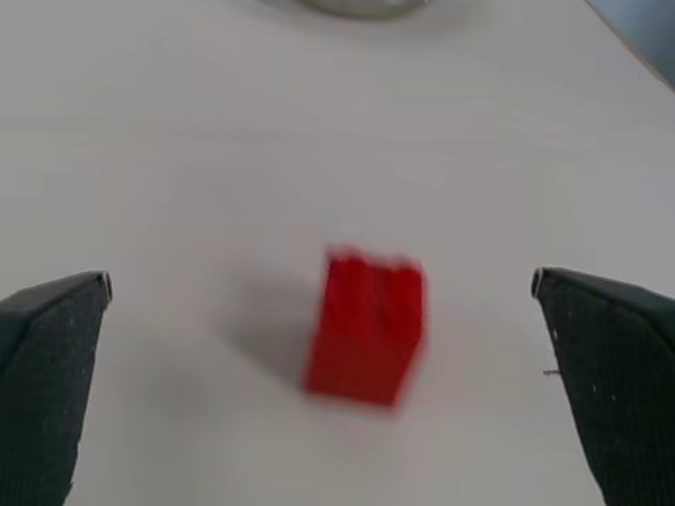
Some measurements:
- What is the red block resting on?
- The red block is resting on a flat white surface.
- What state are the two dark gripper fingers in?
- Open, holding nothing
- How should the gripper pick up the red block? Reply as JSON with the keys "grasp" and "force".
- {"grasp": "close the two fingers evenly on opposite sides of the block", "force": "gentle but firm"}
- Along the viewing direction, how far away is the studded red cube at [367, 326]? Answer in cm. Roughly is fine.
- ~18 cm
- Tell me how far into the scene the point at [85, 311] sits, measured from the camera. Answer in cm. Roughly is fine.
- ~9 cm
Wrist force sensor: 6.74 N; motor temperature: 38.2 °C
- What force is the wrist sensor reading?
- The wrist force sensor reads 6.74 N.
